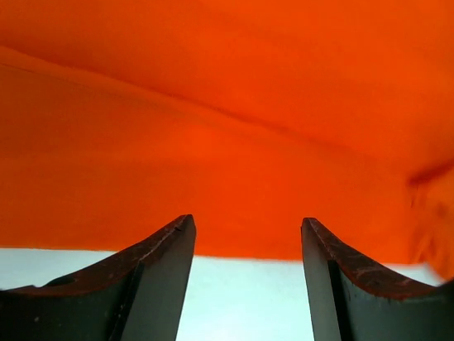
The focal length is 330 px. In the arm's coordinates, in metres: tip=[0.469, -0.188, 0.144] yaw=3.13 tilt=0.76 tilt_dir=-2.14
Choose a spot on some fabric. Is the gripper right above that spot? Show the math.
Fabric: at (365, 109)
Where the gripper would land: (184, 173)
Gap right in the picture ~ 0.171 m
Gap up in the picture ~ 0.047 m
Picture right, in the arm's axes = (cos(yaw), sin(yaw)) = (cos(3.13), sin(3.13)) = (-1.000, 0.012)
Picture up, in the arm's axes = (-sin(yaw), cos(yaw)) = (-0.012, -1.000)
Move = gap right * picture right + gap up * picture up = 0.171 * (-1.000, 0.012) + 0.047 * (-0.012, -1.000) = (-0.172, -0.045) m
Target = tip + move = (0.469, -0.188) + (-0.172, -0.045) = (0.297, -0.233) m
Distance to move = sqrt((-0.172)**2 + (-0.045)**2) = 0.178 m
Lined up (within 0.02 m)? 0.178 >= 0.02, so no
